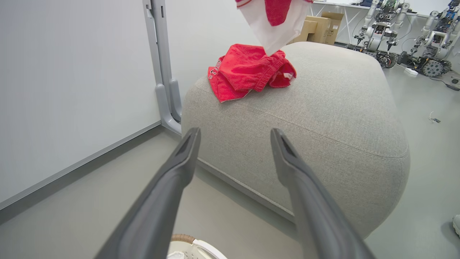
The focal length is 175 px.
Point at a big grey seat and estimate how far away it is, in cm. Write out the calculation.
Position in the image: (323, 100)
Opposite edges: (183, 101), (410, 156)
Apparent span = √((410 − 183)² + (156 − 101)²) = 234 px
True span ≈ 52.3 cm
Distance = focal length × true span ÷ apparent span = 175 × 52.3 ÷ 234 = 39.1 cm
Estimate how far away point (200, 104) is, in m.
0.461
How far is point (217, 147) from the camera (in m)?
0.463
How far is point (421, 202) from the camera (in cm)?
61.5
